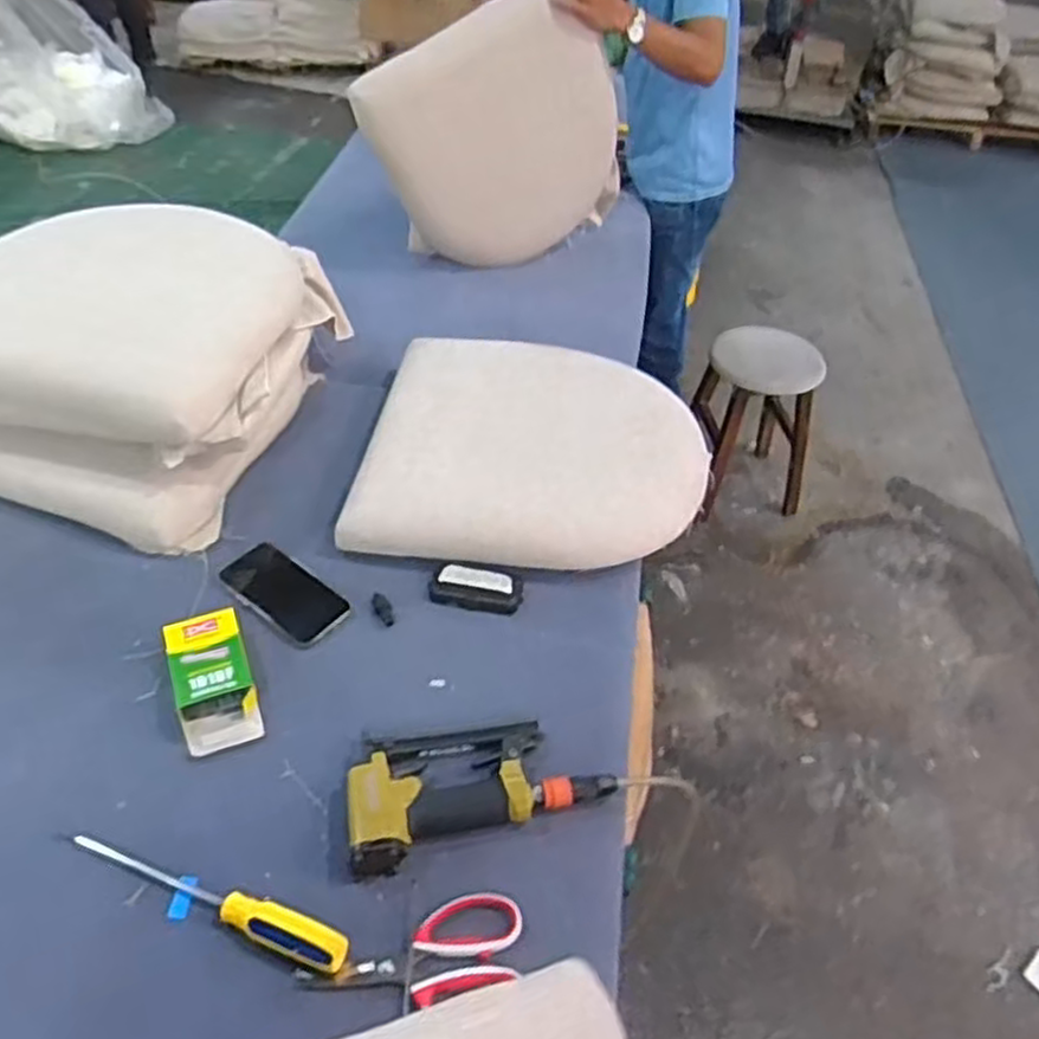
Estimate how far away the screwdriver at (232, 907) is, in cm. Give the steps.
Edges: (73, 836), (349, 962)
True span parallel to the image plane ≈ 26.4 cm
Span in the image = √((349 - 73)² + (962 - 836)²) = 303 px
Focal length ≈ 860 px
Distance = focal length × true span / span in the image = 860 × 26.4 / 303 = 74.9 cm
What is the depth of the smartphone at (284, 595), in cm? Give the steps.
Edges: (242, 554), (334, 630)
True span parallel to the image plane ≈ 14.1 cm
Span in the image = √((334 - 242)² + (630 - 554)²) = 119 px
Distance = focal length × true span / span in the image = 860 × 14.1 / 119 = 101.9 cm
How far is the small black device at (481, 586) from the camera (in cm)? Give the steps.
Edges: (430, 581), (523, 597)
True span parallel to the image plane ≈ 11.2 cm
Span in the image = √((523 - 430)² + (597 - 581)²) = 94 px
Distance = focal length × true span / span in the image = 860 × 11.2 / 94 = 102.5 cm
